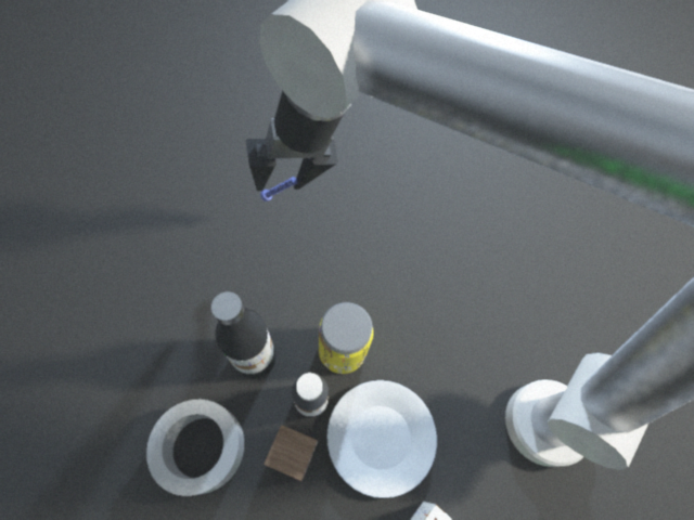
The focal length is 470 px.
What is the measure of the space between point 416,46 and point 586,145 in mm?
123

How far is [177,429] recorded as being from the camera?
2.044 ft

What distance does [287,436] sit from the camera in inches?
23.47

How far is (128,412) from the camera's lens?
0.645m

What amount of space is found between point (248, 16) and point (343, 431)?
843 millimetres

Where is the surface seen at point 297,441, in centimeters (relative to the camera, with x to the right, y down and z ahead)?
(-6.2, 23.0, 59.4)

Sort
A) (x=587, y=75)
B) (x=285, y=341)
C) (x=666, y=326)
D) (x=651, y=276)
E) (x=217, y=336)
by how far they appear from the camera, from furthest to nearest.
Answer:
(x=651, y=276)
(x=285, y=341)
(x=217, y=336)
(x=666, y=326)
(x=587, y=75)

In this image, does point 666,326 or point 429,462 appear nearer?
point 666,326

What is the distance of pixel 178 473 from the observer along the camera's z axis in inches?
23.47

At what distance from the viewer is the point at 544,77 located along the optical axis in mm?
266

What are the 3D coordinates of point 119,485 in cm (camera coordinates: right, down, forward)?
(-29.4, 29.2, 60.7)

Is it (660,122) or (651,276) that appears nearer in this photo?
(660,122)

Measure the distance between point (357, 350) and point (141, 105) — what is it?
2.072ft

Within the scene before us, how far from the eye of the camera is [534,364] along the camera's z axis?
70.2 centimetres

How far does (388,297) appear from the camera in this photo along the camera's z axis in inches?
28.96

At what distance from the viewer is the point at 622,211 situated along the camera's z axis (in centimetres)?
82.6

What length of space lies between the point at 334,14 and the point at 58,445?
63.5 cm
